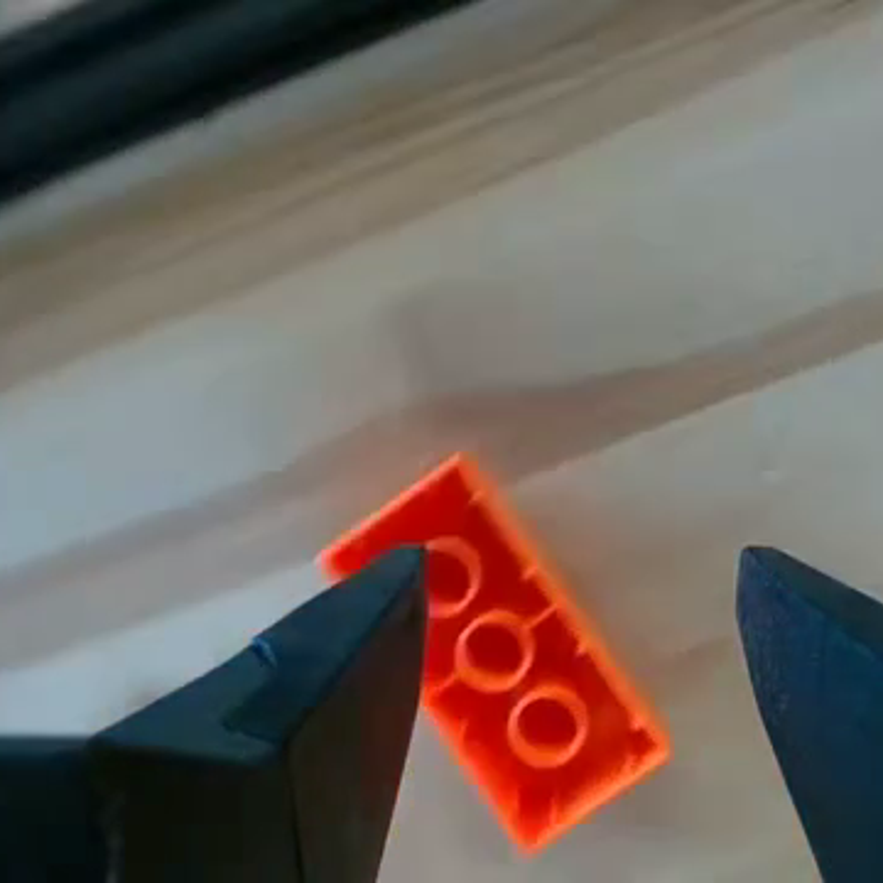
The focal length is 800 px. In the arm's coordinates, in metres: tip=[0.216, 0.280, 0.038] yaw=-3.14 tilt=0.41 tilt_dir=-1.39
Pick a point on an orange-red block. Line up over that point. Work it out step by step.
Orange-red block: at (499, 661)
Going straight down, the gripper lands at: (593, 558)
Offset right in the picture: about -0.017 m
Offset up in the picture: about -0.017 m
Picture right, in the arm's axes = (cos(yaw), sin(yaw)) = (cos(-3.14), sin(-3.14)) = (-1.000, -0.002)
Picture up, in the arm's axes = (-sin(yaw), cos(yaw)) = (0.002, -1.000)
Move = offset right * picture right + offset up * picture up = -0.017 * (-1.000, -0.002) + (-0.017) * (0.002, -1.000) = (0.017, 0.017) m
New position = tip + move = (0.216, 0.280) + (0.017, 0.017) = (0.233, 0.297) m
Length of the move = sqrt(0.017^2 + 0.017^2) = 0.024 m
Lined up already (within 0.02 m)? 0.024 >= 0.02, so no
